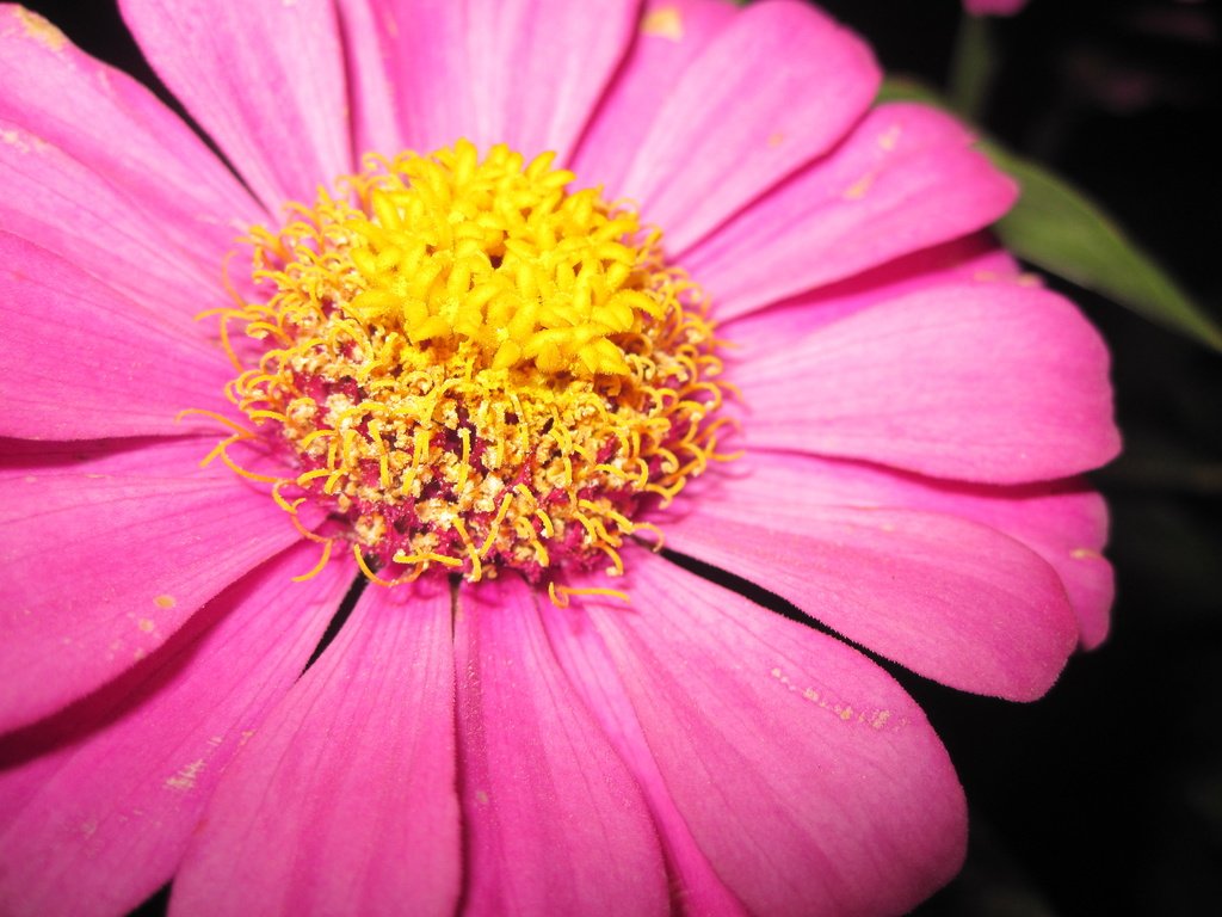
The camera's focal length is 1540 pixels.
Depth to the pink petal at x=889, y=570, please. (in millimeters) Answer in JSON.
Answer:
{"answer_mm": 74}
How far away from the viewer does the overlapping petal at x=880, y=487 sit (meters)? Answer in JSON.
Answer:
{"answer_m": 0.081}
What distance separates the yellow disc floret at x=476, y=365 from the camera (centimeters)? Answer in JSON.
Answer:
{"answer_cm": 7.3}
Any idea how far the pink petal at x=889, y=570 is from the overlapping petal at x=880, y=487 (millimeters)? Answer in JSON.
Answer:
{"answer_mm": 8}
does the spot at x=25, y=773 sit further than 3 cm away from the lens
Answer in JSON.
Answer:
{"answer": true}
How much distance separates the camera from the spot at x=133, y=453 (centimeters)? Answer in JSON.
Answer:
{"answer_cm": 7.1}
